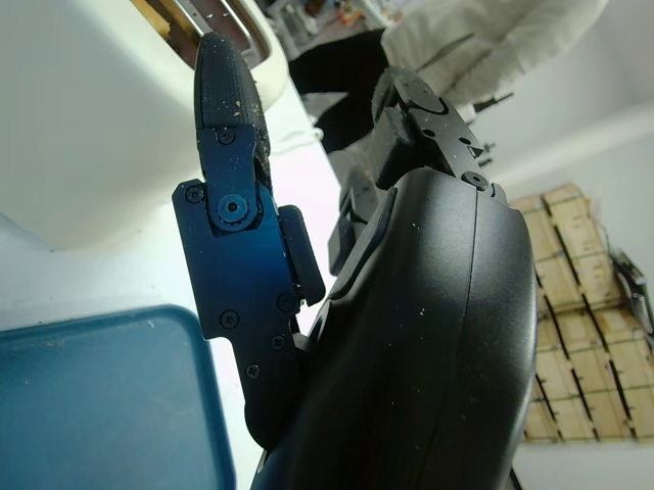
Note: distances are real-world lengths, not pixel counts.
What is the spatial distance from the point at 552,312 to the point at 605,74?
2.306 meters

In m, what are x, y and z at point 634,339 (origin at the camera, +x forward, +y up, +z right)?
(2.505, -0.844, 2.686)

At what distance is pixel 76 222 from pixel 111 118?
0.087 m

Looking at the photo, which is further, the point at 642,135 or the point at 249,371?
the point at 642,135

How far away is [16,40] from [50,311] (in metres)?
0.149

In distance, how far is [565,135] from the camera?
9.726ft

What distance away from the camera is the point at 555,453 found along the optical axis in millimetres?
2765

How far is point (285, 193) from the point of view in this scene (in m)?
0.419

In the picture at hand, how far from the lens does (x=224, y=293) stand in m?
0.071

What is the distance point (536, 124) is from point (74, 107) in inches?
154.35

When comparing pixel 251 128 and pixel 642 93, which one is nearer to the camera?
pixel 251 128

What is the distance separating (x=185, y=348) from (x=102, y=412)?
0.063 m

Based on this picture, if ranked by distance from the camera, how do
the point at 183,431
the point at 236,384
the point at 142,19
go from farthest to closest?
1. the point at 236,384
2. the point at 183,431
3. the point at 142,19

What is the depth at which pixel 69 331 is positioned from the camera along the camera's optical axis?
7.26 inches

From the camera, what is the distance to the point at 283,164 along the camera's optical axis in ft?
1.448

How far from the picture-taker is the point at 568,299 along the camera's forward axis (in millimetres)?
2752

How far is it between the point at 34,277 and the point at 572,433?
3.933m

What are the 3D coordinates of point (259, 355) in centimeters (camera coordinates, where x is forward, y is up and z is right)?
(6.9, -2.6, -1.3)

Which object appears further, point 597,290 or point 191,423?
point 597,290

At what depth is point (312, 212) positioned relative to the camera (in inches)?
17.92

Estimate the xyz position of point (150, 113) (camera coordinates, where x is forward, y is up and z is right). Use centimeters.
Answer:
(12.9, 5.3, -7.0)

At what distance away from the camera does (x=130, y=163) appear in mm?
153

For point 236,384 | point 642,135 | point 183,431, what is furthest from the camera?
point 642,135
